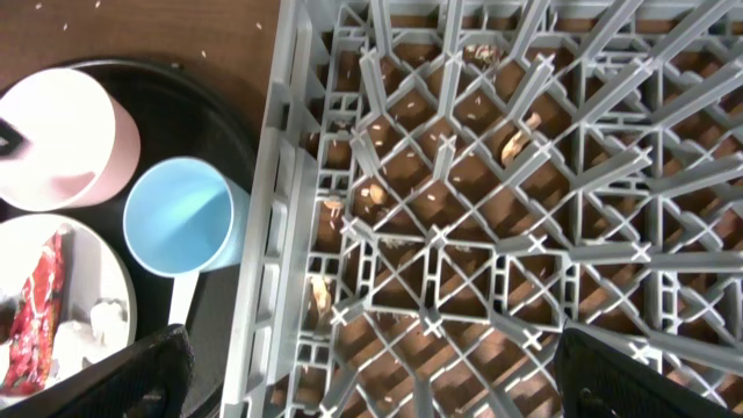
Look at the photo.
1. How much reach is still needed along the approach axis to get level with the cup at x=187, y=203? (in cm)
19.3
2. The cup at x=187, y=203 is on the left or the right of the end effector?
left
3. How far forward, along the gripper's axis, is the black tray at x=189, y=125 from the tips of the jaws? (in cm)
26.9
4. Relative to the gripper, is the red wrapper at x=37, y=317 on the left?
yes
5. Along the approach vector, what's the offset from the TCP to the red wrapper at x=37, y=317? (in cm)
17.5
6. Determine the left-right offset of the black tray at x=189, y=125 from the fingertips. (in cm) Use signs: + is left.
16.5
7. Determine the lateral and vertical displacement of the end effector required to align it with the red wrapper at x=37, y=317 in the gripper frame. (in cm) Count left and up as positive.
28.0, -14.4
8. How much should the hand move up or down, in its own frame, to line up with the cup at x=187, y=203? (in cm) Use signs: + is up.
-4.6
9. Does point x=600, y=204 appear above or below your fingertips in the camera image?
above
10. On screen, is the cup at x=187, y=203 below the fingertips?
no
